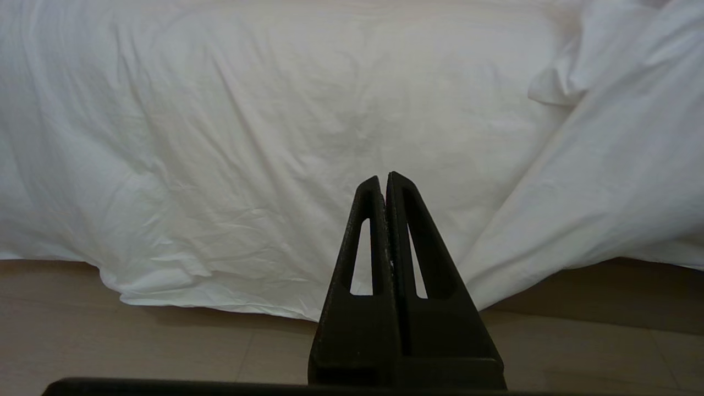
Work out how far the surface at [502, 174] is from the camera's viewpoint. Somewhere near 0.437 m.
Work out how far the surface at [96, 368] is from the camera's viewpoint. Somewhere near 0.712 m.
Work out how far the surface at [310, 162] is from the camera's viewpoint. Somewhere near 0.480 m.
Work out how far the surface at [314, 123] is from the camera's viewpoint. Somewhere near 0.472 m.
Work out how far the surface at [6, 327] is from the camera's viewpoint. Somewhere near 0.783 m.
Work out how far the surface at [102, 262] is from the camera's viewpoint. Somewhere near 0.623 m.
